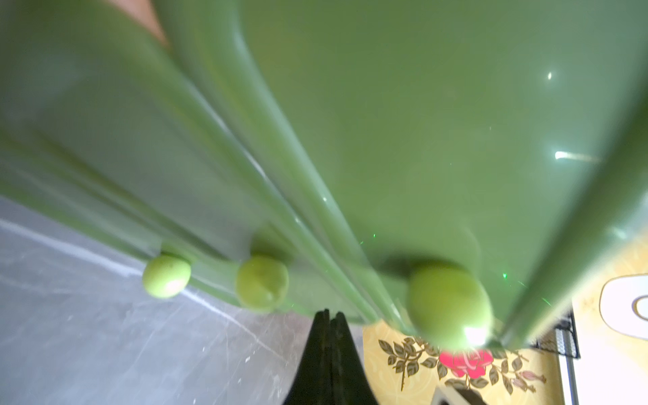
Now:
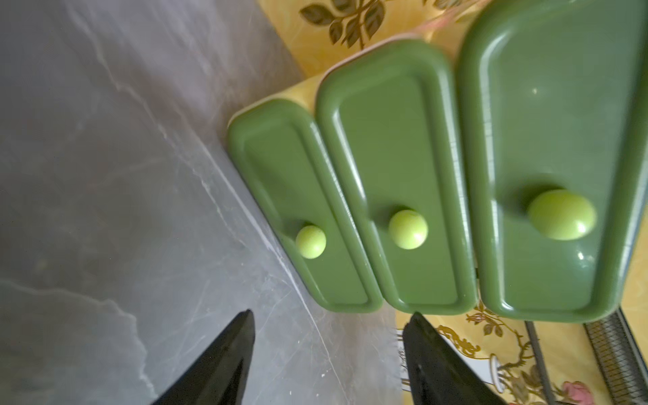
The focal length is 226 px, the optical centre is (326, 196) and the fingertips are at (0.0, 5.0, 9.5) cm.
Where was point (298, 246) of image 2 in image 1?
[147, 285]
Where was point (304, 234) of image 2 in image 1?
[150, 271]
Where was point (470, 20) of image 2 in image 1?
out of view
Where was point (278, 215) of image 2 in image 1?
[123, 235]
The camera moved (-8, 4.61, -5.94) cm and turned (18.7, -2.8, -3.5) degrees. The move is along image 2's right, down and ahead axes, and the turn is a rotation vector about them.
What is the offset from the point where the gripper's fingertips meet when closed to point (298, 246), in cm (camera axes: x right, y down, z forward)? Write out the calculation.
Same point in image 1: (147, 285)
Lens distortion: small
Corrected for the turn = (147, 285) rotated by (-18.7, 2.8, 3.5) degrees = (123, 366)
Parallax in x = 123 - 298 = -175 px
Pixels from centre = 123 - 326 = -203 px
Depth = (focal length * move right - pixels from centre * move ahead) / parallax = (226 * (-8) - (-203) * (-5.94)) / (-175) = (-1808 - 1205.82) / (-175) = -3013.82 / (-175) = 17.2 cm
Right of the camera: about -2.1 cm
Down from the camera: about 3.6 cm
Offset = (right, down, depth) - fingertips = (-2.1, 3.6, 17.2) - (0.0, 5.0, 9.5) = (-2.1, -1.4, 7.7) cm
Would closing now pinch that exact spot? no
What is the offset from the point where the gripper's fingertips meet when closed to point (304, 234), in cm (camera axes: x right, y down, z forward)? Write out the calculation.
Same point in image 1: (150, 271)
Lens distortion: small
Corrected for the turn = (150, 271) rotated by (-18.7, 2.8, 3.5) degrees = (132, 348)
Parallax in x = 132 - 304 = -172 px
Pixels from centre = 132 - 326 = -194 px
Depth = (focal length * move right - pixels from centre * move ahead) / parallax = (226 * (-8) - (-194) * (-5.94)) / (-172) = (-1808 - 1152.36) / (-172) = -2960.36 / (-172) = 17.2 cm
Right of the camera: about -1.6 cm
Down from the camera: about 2.7 cm
Offset = (right, down, depth) - fingertips = (-1.6, 2.7, 17.2) - (0.0, 5.0, 9.5) = (-1.6, -2.3, 7.7) cm
Would closing now pinch that exact spot? no
